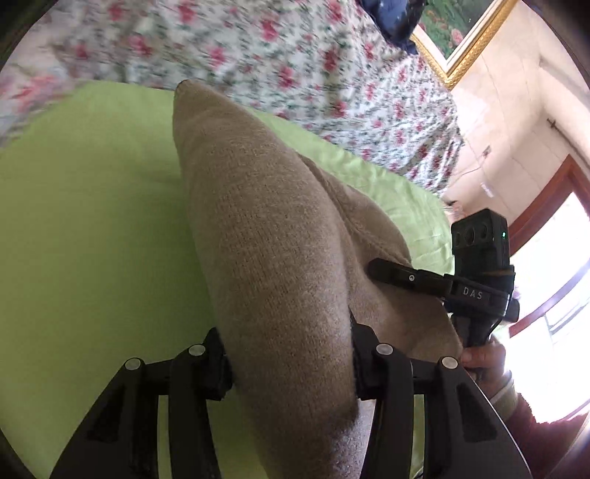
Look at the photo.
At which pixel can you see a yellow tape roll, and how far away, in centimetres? I'd need a view that shows the yellow tape roll, and this one doesn't.
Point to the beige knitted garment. [266, 258]
